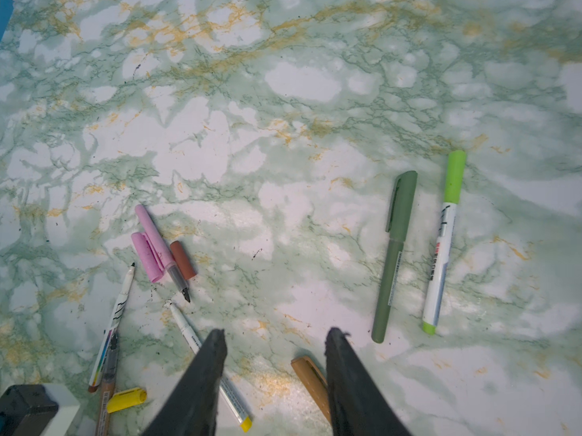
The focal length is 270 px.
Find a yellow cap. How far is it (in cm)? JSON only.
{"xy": [133, 397], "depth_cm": 27.0}
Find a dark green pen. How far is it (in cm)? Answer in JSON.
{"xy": [404, 188], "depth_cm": 23.1}
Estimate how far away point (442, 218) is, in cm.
22.9
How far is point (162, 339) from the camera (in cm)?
28.1
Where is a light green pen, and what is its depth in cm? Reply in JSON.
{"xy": [457, 158], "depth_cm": 22.2}
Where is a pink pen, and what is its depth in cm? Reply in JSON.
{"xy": [160, 264], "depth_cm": 29.1}
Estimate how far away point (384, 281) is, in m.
0.225
